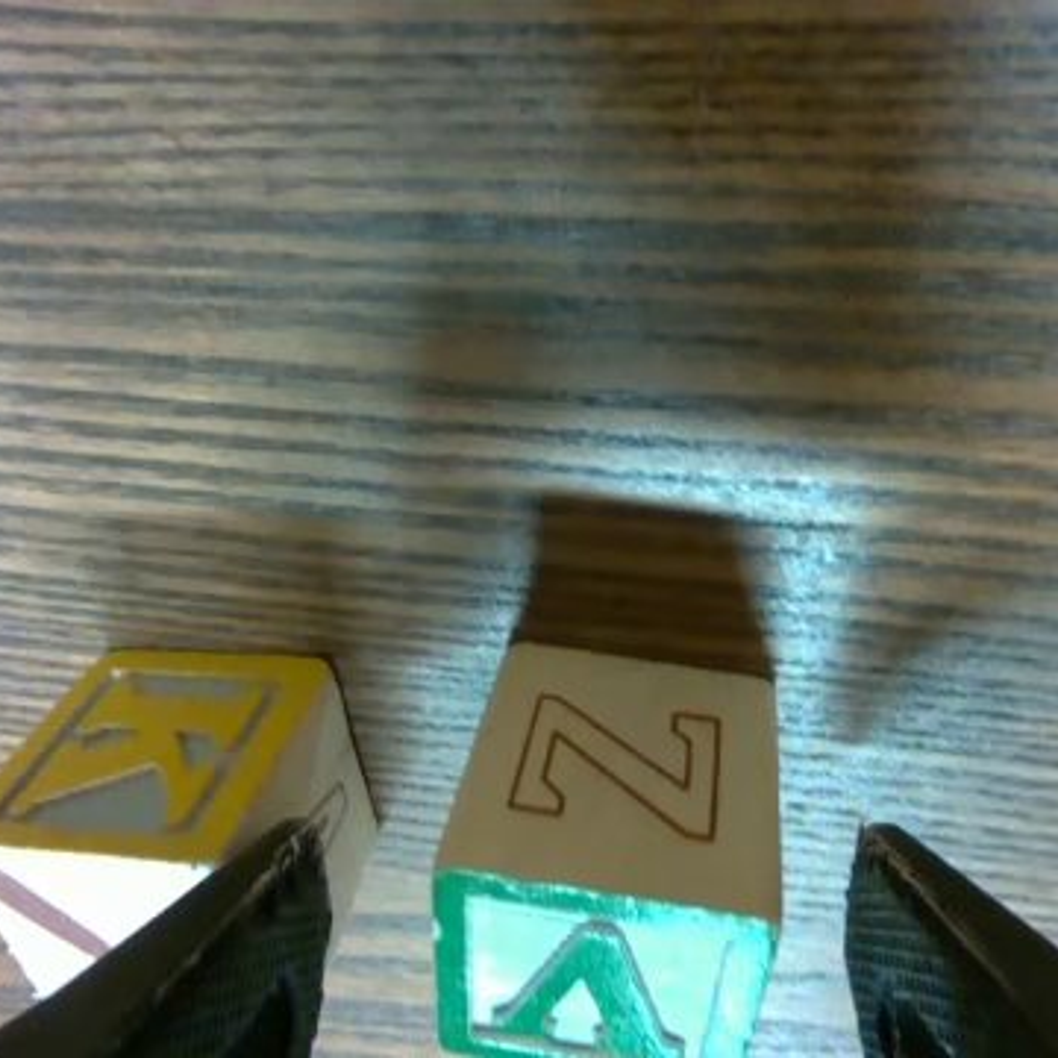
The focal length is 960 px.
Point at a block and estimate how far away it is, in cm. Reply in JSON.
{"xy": [606, 865], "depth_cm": 8.1}
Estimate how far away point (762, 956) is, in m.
0.080
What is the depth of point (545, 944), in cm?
8.3
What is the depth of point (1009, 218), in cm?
7.5
